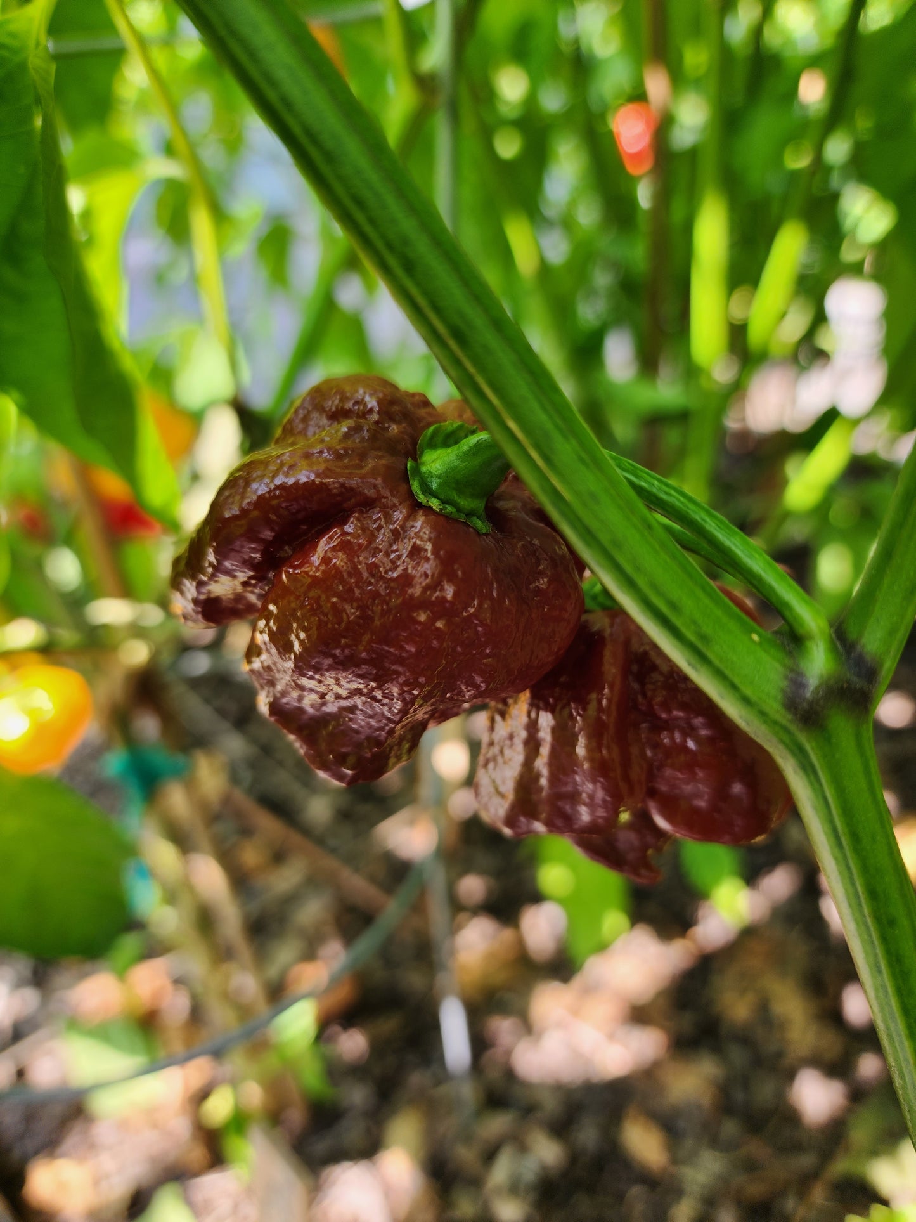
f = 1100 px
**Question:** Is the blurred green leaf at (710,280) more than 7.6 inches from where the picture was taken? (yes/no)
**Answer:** Yes

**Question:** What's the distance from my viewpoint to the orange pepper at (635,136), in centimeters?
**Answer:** The depth is 46.0 centimeters.

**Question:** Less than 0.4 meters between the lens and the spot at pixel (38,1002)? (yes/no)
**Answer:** No

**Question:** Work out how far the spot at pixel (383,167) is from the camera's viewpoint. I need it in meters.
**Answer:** It's about 0.185 meters away.

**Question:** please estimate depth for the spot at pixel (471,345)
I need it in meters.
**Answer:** Maybe 0.187 meters.

